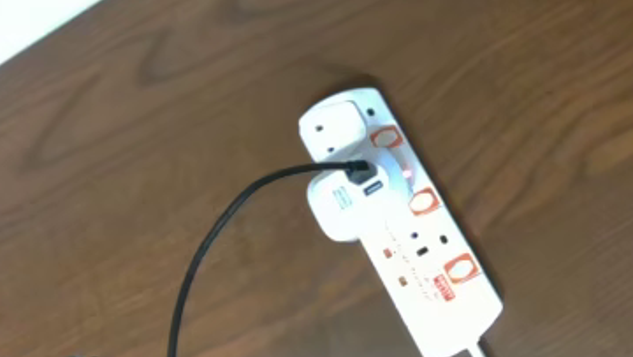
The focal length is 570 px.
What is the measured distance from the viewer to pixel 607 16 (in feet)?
1.378

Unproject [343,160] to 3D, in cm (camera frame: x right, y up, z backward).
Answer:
(2.1, 1.3, -42.1)

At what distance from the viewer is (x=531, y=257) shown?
1.325 feet

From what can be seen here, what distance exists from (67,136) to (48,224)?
0.079 meters

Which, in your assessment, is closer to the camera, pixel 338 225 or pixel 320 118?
pixel 338 225

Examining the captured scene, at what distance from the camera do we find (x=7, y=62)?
0.560 metres

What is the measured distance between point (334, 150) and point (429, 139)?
76 millimetres

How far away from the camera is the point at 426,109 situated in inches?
17.48

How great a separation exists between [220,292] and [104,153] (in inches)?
6.47

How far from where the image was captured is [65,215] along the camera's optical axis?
0.514 meters

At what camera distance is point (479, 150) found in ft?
1.406

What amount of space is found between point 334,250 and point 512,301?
0.449 feet

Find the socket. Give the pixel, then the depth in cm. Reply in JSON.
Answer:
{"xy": [400, 233], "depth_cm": 40.8}

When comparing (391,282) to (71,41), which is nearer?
(391,282)

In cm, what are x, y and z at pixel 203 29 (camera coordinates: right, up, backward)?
(-9.7, 13.0, -50.6)

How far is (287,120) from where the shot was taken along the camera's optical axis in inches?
18.48

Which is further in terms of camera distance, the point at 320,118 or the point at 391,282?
the point at 320,118

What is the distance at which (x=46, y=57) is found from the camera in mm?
548
